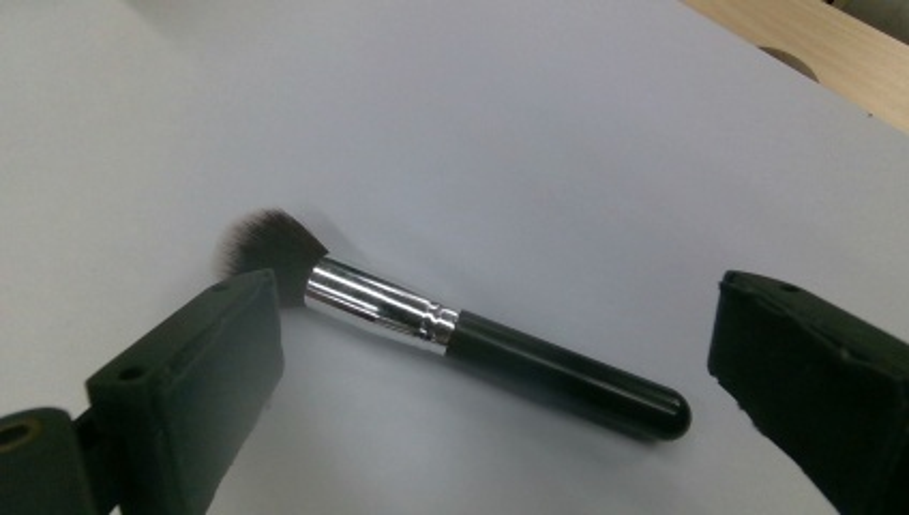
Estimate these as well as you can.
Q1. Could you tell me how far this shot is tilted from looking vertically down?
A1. 26 degrees.

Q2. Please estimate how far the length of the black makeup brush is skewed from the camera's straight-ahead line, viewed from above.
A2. 69 degrees.

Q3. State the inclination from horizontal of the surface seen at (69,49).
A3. 0 degrees.

